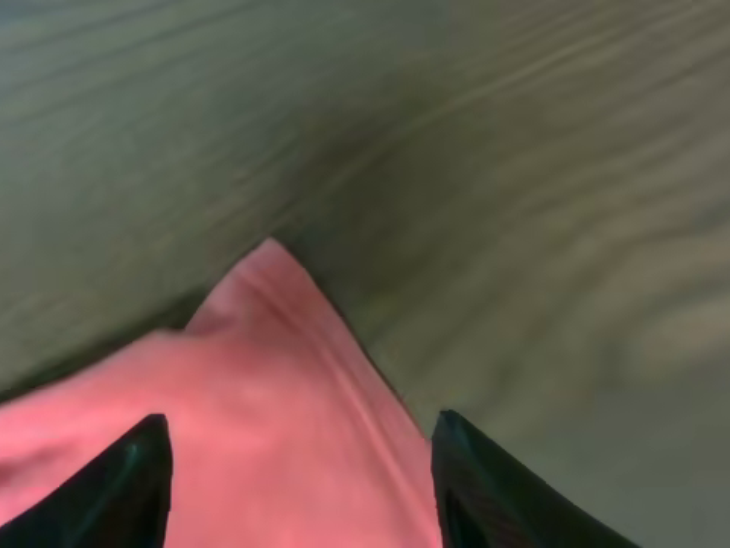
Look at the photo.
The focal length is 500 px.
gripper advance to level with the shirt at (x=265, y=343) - 79 millimeters.
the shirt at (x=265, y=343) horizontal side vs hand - Left.
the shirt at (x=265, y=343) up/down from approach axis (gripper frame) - Down by 26 millimeters.
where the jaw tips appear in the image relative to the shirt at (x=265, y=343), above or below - Below.
